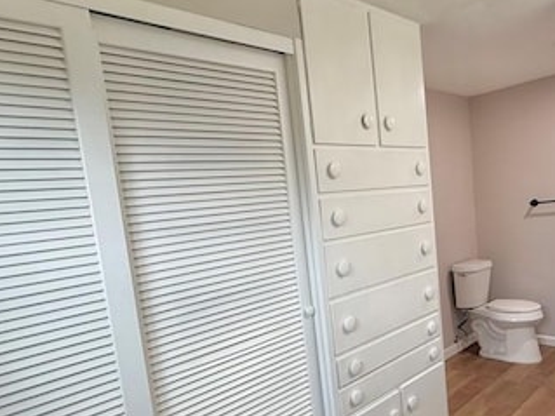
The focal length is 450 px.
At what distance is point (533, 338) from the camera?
3.15 meters

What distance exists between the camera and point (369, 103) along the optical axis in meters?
1.94

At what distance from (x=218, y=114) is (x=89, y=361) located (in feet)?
2.78

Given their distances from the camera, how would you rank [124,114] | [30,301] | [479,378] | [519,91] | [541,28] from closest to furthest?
1. [30,301]
2. [124,114]
3. [541,28]
4. [479,378]
5. [519,91]

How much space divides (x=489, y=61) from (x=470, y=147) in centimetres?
108

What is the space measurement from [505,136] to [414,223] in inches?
81.7

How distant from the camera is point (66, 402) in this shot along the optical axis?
1.16 meters

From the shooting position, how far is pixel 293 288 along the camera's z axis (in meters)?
1.68

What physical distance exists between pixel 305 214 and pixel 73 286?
2.72ft

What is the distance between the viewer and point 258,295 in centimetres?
158

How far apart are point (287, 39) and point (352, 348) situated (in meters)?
1.21

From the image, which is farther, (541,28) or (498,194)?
(498,194)

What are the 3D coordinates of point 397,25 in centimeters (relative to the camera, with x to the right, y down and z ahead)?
(57, -82, 212)

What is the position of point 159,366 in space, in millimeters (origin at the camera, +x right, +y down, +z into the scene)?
(-347, 483, 1345)

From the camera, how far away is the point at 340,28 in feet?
6.16

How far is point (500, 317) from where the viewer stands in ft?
10.3

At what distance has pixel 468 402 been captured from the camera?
2632mm

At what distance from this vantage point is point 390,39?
2.07 meters

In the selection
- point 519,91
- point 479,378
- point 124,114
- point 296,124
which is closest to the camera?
point 124,114

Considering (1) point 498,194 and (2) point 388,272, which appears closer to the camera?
(2) point 388,272

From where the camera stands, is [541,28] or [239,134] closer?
[239,134]

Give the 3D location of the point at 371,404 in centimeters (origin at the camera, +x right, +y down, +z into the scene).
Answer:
(41, 85, 180)

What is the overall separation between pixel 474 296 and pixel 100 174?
3130mm
